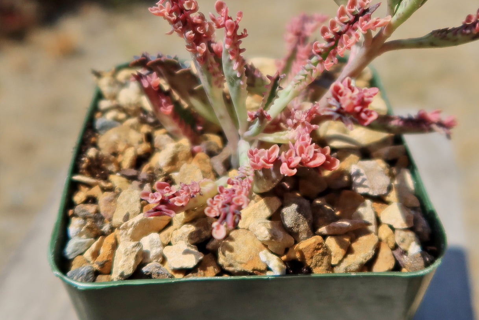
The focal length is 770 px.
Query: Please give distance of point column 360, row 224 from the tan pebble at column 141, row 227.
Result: About 0.053 m.
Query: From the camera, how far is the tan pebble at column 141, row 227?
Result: About 0.186 m.
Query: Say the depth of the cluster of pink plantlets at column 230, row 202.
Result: About 0.167 m.
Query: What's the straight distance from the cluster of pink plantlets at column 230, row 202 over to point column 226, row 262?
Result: About 0.020 m.
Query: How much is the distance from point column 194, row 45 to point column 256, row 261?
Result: About 0.052 m.
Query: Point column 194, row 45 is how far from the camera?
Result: About 0.179 m.
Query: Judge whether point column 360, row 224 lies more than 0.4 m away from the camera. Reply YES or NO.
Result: NO.
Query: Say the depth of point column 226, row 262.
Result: About 0.179 m.
